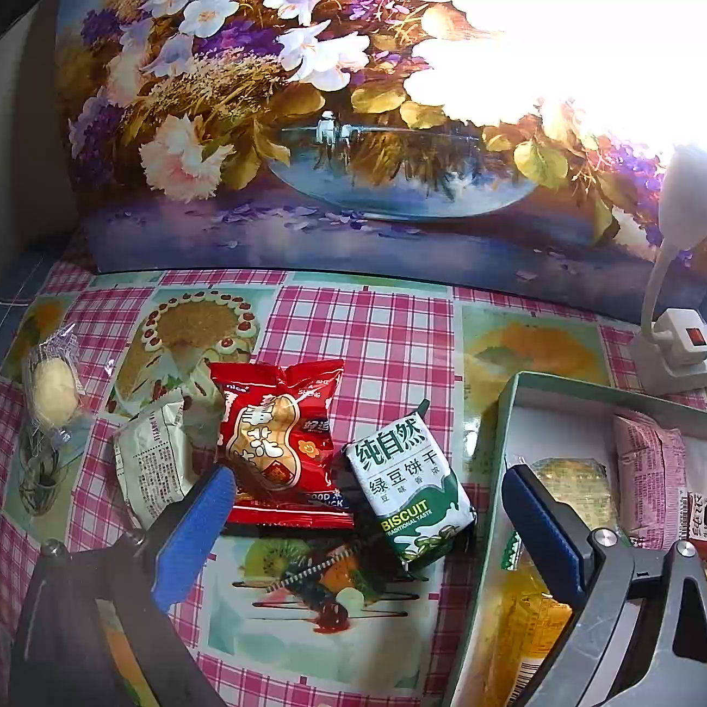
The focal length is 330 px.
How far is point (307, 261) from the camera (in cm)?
23.5
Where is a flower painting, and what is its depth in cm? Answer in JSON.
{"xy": [517, 123], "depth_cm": 14.0}
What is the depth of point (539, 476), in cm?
13.9
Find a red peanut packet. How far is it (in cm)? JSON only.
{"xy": [275, 433], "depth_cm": 14.5}
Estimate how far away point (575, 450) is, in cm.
16.7
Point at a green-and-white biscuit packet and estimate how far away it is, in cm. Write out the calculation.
Pixel: (420, 504)
Opposite edges: (374, 510), (451, 470)
Span in the image = sqrt((451 - 374)^2 + (510 - 470)^2) = 87 px
Real span: about 3.9 cm
Distance = focal length * real span / span in the image = 330 * 3.9 / 87 = 14.8 cm
